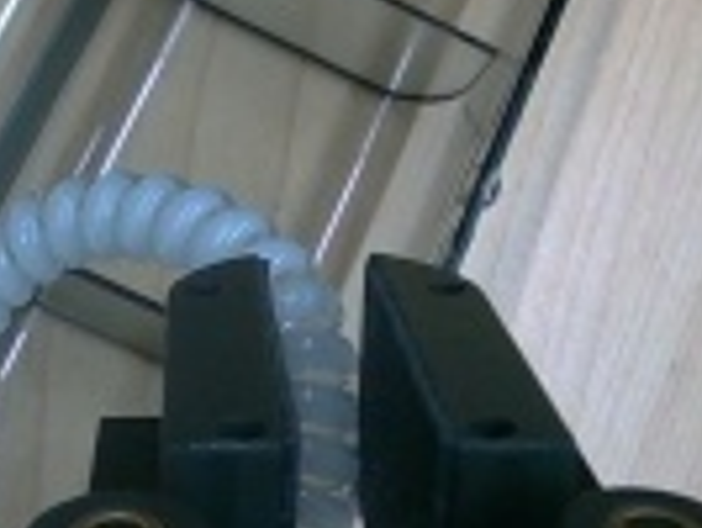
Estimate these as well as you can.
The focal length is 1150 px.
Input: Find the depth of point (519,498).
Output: 8.1 centimetres.
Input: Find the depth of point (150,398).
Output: 17.7 centimetres.
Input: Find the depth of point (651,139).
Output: 21.4 centimetres.
